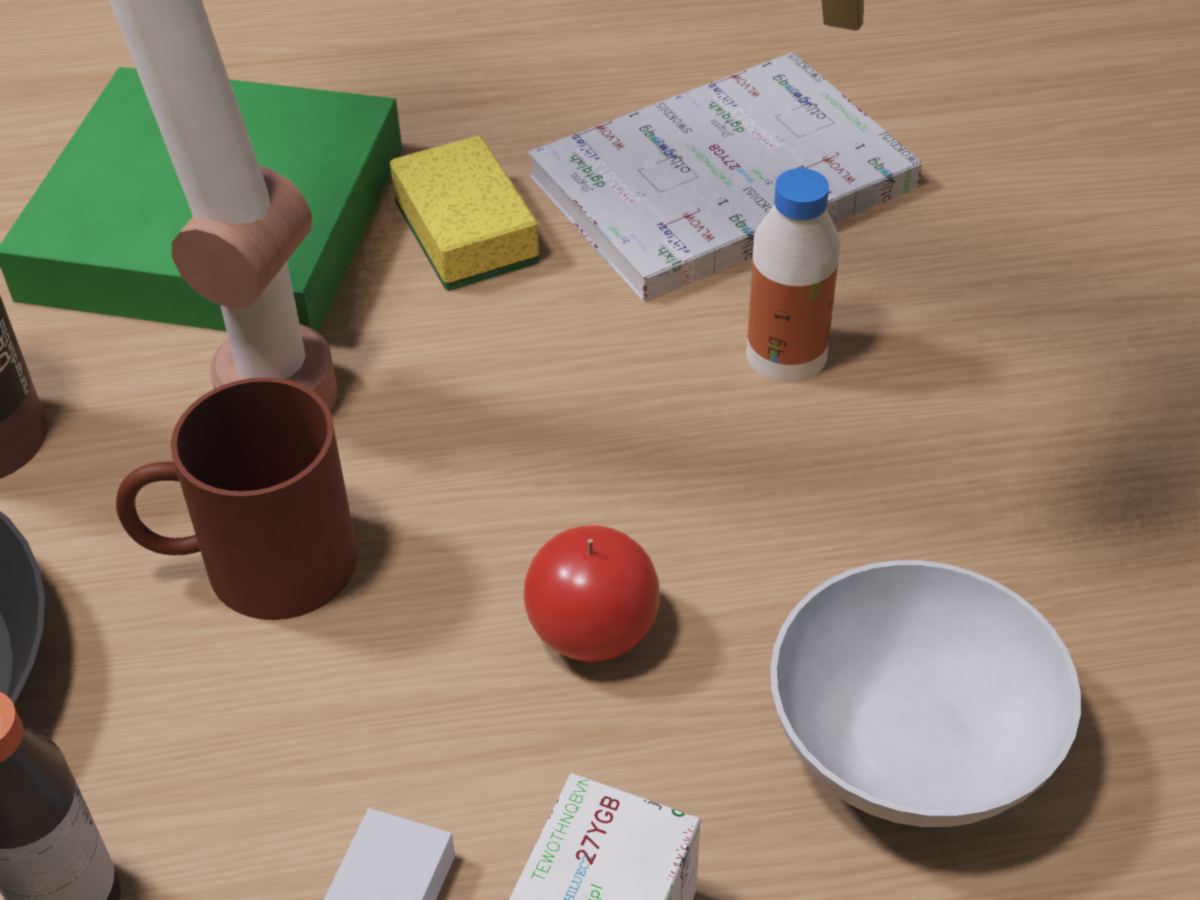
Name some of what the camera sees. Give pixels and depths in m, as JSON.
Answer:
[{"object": "bowl", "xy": [924, 692], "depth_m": 0.880}, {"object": "sponge", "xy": [465, 212], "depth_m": 1.093}]

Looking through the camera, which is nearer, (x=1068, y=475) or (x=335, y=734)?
(x=335, y=734)

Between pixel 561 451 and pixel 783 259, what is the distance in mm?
170

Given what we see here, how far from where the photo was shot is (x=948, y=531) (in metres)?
0.957

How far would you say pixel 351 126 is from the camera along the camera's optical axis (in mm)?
1142

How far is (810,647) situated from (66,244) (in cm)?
53.3

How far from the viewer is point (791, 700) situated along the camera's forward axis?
2.786 feet

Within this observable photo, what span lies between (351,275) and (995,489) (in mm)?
431

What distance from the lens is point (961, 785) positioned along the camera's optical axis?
2.761 ft

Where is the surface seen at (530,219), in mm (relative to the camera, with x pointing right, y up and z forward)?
(-44, 147, 1087)

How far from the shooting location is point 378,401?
3.384 ft

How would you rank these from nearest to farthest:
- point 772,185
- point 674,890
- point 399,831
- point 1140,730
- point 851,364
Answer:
1. point 674,890
2. point 399,831
3. point 1140,730
4. point 851,364
5. point 772,185

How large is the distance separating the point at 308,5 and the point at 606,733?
2.296ft

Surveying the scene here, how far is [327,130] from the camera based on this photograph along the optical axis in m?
1.140

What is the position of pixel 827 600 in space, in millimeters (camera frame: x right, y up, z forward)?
(116, -77, 871)

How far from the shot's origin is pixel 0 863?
740 millimetres

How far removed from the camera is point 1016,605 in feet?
2.819

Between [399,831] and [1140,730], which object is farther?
[1140,730]
